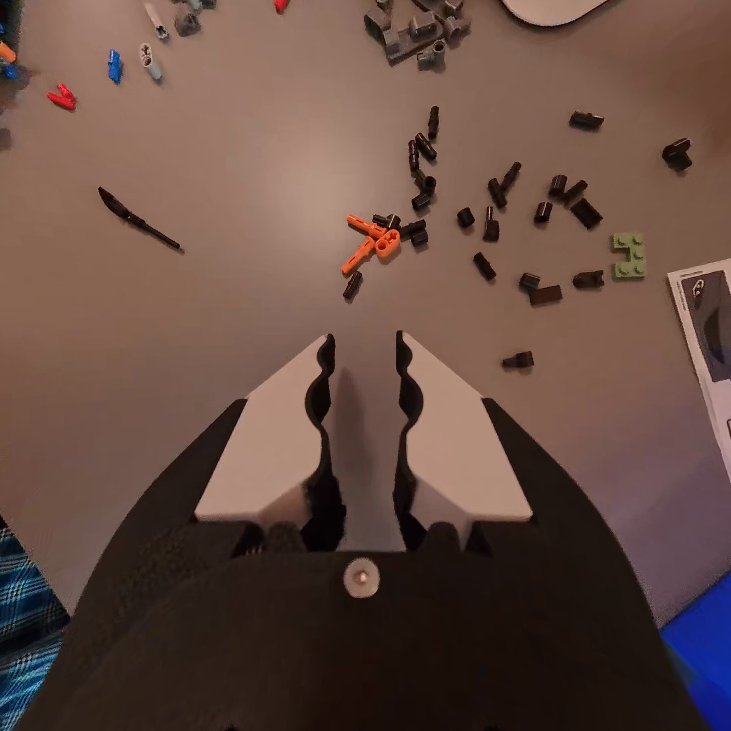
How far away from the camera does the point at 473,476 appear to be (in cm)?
7.0

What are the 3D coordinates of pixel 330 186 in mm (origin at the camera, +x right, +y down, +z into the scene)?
(-21, -106, 183)

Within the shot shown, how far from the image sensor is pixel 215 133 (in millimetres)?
189

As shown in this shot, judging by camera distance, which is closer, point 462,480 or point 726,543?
point 462,480

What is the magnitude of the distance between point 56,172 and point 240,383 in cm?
18.0

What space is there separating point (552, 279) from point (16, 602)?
0.39 metres

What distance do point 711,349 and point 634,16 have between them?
7.65 inches

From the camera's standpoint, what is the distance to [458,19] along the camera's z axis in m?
0.18

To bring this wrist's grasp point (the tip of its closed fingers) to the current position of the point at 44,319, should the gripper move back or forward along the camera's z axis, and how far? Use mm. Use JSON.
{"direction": "forward", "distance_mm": 36}

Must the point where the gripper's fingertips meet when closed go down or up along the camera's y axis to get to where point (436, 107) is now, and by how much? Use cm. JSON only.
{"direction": "up", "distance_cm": 13.2}

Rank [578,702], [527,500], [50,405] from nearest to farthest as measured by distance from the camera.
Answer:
[578,702]
[527,500]
[50,405]

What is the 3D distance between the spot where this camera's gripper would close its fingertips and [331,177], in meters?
0.10

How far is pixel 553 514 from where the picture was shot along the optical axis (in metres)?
0.06

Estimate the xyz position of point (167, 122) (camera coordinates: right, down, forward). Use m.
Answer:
(-0.123, -0.151, 0.191)

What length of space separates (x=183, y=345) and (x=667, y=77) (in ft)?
1.04

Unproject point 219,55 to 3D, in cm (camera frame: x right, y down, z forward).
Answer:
(-9.1, -19.3, 19.1)

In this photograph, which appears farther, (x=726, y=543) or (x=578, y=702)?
(x=726, y=543)

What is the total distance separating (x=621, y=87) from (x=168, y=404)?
12.52 inches

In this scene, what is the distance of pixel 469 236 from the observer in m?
0.18

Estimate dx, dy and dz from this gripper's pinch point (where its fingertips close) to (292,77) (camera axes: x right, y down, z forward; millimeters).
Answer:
(-45, -161, 35)

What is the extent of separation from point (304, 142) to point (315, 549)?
0.24 meters

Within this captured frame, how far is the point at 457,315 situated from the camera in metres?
0.17

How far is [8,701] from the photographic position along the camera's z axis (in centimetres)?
18.4

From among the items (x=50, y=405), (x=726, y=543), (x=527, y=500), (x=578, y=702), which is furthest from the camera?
(x=50, y=405)

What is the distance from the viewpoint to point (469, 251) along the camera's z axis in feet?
0.57

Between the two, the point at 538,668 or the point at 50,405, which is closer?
the point at 538,668

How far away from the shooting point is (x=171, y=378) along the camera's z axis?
0.18 metres
